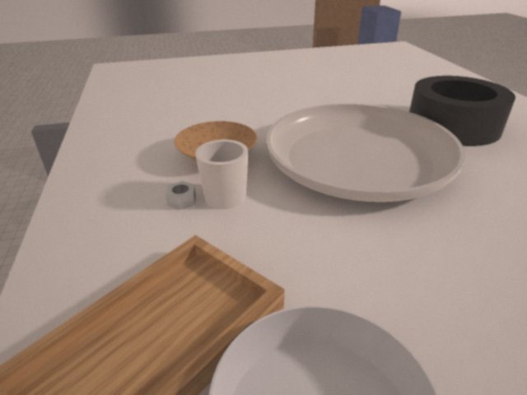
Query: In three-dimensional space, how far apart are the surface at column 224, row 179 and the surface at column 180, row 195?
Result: ~47 mm
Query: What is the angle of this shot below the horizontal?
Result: ~35 degrees
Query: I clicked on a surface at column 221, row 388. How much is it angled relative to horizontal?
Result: ~80 degrees
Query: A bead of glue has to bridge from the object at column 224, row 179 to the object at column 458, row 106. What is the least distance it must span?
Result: ~245 mm
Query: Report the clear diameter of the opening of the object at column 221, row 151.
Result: ~39 mm
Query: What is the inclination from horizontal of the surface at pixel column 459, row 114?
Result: ~90 degrees
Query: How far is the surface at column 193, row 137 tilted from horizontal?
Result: ~42 degrees
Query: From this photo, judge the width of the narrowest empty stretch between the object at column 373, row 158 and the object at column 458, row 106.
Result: ~6 mm
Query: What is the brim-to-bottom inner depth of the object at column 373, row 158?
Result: ~22 mm
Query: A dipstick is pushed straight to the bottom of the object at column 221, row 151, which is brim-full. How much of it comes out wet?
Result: ~47 mm
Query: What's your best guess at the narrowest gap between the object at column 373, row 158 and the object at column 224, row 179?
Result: ~34 mm
